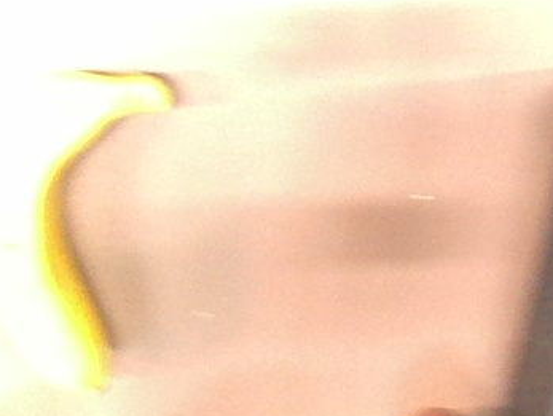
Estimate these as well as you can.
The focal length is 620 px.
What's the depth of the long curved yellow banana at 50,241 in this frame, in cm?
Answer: ~33.6 centimeters
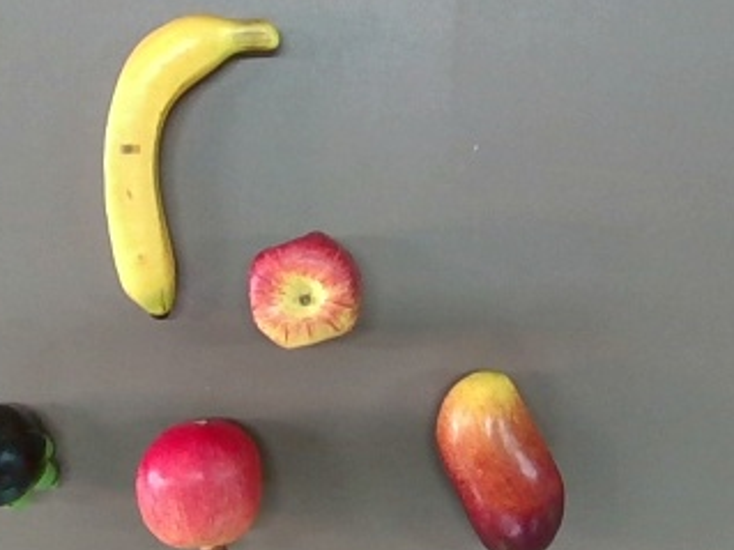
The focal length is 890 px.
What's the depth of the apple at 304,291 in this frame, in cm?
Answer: ~51.0 centimeters
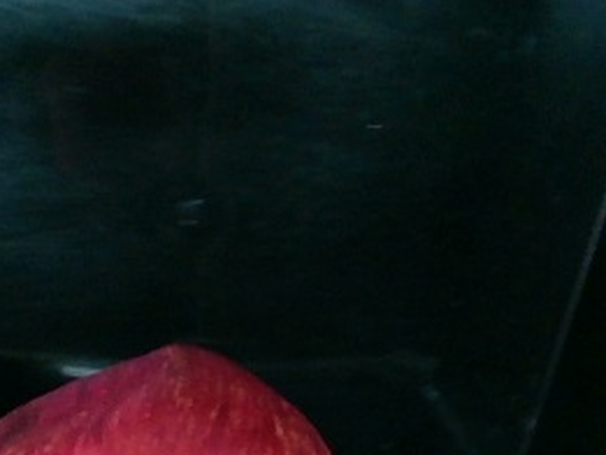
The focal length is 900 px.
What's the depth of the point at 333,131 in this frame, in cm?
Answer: ~30.8 centimeters
